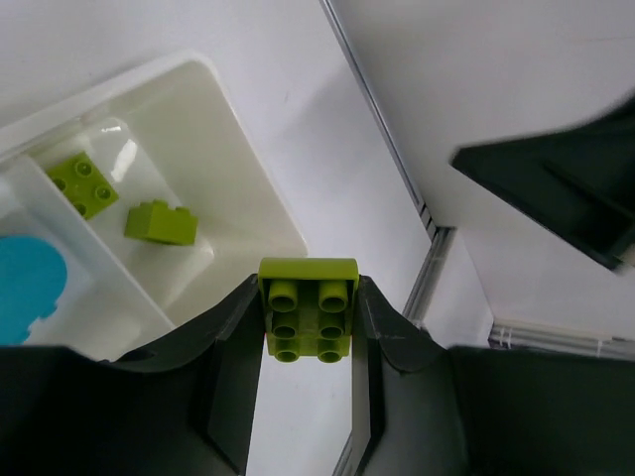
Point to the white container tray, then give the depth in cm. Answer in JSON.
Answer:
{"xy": [260, 182], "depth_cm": 22.8}

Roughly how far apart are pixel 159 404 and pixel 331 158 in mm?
377

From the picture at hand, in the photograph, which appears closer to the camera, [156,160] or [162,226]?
[162,226]

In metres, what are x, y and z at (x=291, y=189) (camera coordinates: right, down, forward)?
(-0.025, -0.049, 0.368)

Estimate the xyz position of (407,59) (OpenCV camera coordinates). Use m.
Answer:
(0.107, -0.217, 0.463)

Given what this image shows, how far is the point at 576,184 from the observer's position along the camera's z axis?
0.180m

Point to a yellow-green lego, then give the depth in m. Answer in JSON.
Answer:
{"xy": [309, 310], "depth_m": 0.133}

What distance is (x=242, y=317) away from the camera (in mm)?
103

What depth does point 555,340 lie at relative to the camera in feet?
2.394

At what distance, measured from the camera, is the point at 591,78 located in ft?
1.282

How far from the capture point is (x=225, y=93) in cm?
20.1

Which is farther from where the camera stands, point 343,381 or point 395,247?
point 395,247

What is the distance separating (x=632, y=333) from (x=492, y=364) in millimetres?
810

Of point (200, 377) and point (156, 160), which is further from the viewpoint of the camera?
point (156, 160)

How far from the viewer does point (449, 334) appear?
2.051ft

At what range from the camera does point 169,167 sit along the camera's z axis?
0.258 meters

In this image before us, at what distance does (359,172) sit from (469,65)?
17.1 cm

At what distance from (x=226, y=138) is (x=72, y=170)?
85 millimetres

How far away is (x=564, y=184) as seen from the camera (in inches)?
7.28
